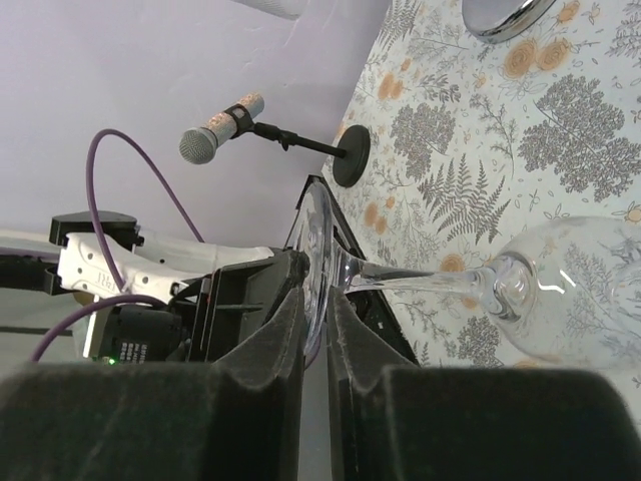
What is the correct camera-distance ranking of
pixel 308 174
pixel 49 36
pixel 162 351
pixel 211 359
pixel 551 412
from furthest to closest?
1. pixel 308 174
2. pixel 49 36
3. pixel 162 351
4. pixel 211 359
5. pixel 551 412

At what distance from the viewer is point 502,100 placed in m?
0.42

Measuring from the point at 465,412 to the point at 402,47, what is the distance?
2.295 ft

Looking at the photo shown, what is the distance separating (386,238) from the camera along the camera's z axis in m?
0.59

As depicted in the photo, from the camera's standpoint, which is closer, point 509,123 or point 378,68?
point 509,123

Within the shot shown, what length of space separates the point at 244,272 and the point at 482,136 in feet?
1.12

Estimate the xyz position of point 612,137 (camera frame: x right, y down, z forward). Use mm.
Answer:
(235, -86, 314)

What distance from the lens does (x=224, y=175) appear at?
86.2 cm

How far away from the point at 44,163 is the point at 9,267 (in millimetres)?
271

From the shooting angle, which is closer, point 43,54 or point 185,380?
point 185,380

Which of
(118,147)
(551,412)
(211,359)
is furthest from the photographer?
(118,147)

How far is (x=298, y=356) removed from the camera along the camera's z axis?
92 mm

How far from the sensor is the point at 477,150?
44.8 cm

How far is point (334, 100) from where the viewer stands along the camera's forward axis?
2.682 ft

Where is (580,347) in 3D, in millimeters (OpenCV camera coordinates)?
(203, 80, 305)

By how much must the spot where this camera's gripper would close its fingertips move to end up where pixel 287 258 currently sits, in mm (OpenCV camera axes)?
(-14, -13, 31)

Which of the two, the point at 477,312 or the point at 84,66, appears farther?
the point at 84,66

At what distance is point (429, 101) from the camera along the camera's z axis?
0.55 metres

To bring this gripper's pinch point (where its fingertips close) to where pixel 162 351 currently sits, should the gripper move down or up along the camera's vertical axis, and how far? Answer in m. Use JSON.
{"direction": "down", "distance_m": 0.061}

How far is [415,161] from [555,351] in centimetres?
31.6

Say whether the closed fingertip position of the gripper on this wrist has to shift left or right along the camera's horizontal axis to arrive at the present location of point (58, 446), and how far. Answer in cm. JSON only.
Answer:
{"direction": "left", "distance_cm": 1.9}

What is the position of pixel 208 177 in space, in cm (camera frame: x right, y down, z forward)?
(-24.4, -14.6, 85.6)

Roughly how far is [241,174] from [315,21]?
0.34 meters

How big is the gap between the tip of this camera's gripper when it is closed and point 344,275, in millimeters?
16

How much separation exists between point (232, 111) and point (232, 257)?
0.769ft

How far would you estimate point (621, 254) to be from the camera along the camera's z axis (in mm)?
292

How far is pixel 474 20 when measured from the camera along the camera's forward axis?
456 millimetres
